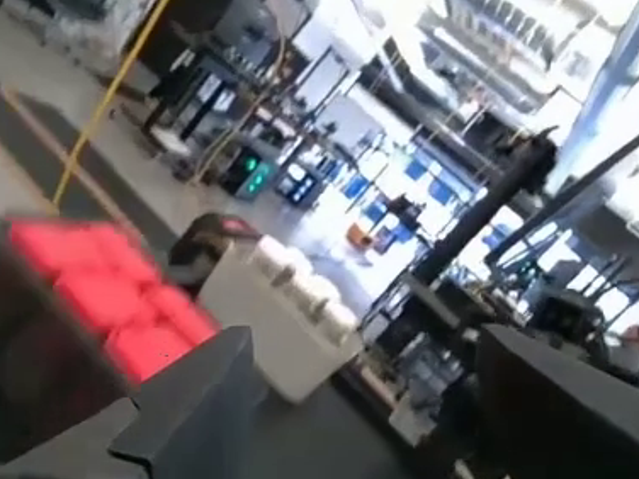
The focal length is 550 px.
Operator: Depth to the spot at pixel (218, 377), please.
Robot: 3.2 in
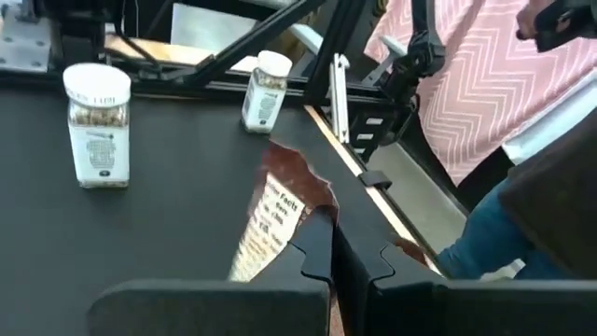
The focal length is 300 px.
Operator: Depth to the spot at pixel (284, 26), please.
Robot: 17.6 in
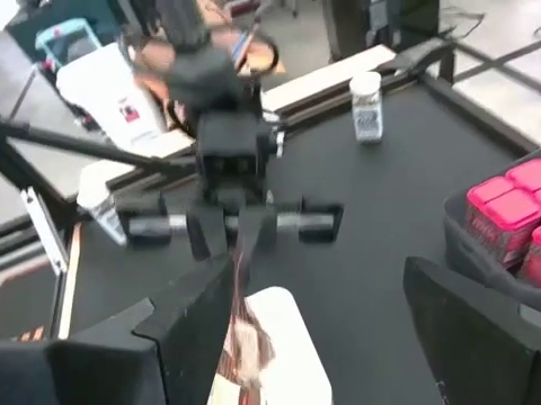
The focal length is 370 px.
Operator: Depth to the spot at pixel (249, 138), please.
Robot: 10.8 in
